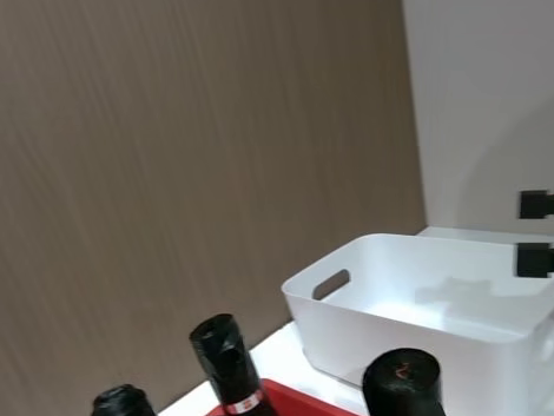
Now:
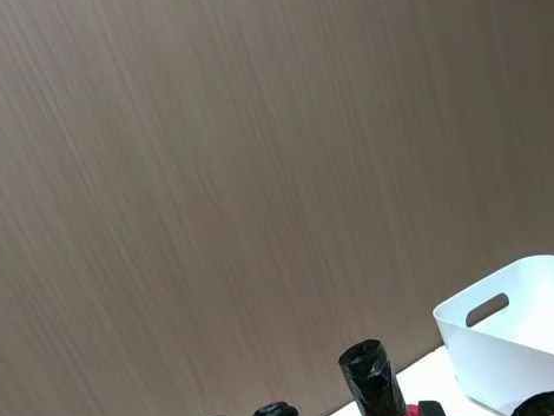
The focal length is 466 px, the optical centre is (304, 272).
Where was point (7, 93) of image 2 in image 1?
out of view
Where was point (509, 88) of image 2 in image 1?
[350, 76]
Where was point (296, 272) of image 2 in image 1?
[139, 248]
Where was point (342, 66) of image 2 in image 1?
[188, 28]
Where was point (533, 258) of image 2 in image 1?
[371, 236]
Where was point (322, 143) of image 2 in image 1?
[166, 108]
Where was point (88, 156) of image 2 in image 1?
out of view
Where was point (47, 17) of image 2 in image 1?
out of view
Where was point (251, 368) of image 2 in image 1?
[88, 354]
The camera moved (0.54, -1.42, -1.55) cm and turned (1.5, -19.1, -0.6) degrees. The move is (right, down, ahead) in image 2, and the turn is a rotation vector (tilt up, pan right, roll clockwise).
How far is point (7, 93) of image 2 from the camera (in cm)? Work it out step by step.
Match in image 1: out of view, so can't triangulate
Depth ≈ 42.4 cm
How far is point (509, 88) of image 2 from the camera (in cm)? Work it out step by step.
Match in image 1: (350, 76)
Lens distortion: small
With the camera's turn undone = (350, 76) rotated by (-1.5, 19.1, 0.6) degrees = (519, 74)
Shift in y = 74 - 88 = -14 px
Pixels from centre = 74 - 272 = -198 px
Depth = (focal length × move down - pixels from centre × move ahead) / shift = (466 × (-1.42) - (-198) × (-1.55)) / (-14) = (-661.72 - 306.9) / (-14) = -968.62 / (-14) = 69.2 cm
